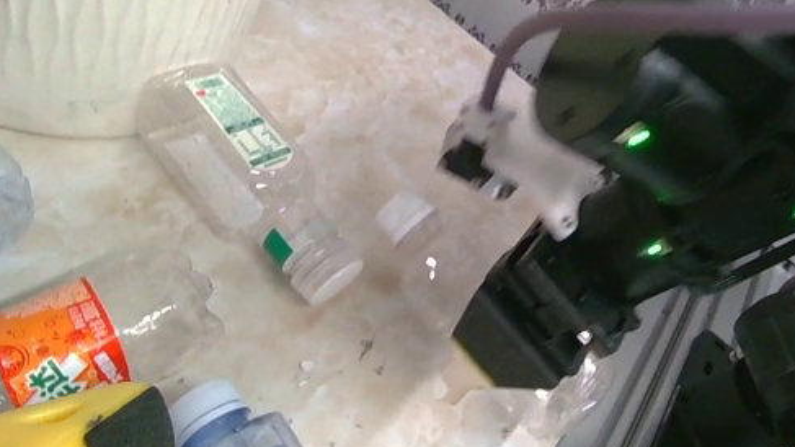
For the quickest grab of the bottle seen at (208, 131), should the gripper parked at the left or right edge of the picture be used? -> left
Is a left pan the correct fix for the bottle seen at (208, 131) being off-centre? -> yes
